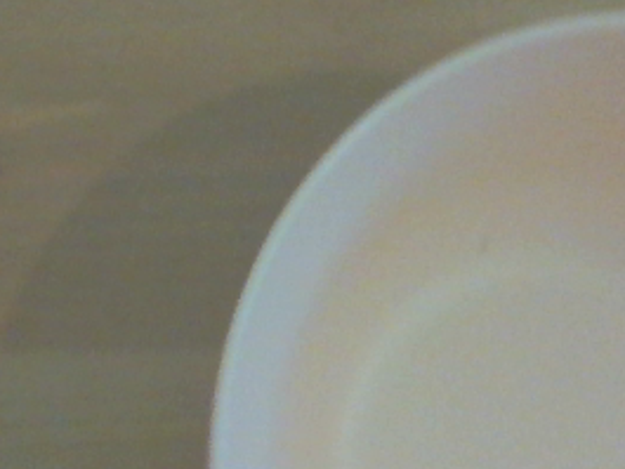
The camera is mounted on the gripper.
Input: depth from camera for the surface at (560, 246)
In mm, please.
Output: The surface at (560, 246) sits about 257 mm away.
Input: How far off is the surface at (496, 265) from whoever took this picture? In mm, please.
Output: 255 mm from the camera.
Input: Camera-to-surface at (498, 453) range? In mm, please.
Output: 250 mm, roughly.
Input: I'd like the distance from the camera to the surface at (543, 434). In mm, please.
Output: Depth: 251 mm.
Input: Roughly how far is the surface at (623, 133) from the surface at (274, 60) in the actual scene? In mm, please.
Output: 63 mm
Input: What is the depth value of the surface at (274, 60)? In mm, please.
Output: I'd estimate 263 mm.
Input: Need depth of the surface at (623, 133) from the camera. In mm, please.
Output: About 240 mm from the camera.
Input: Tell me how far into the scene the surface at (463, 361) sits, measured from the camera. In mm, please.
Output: Approximately 252 mm.
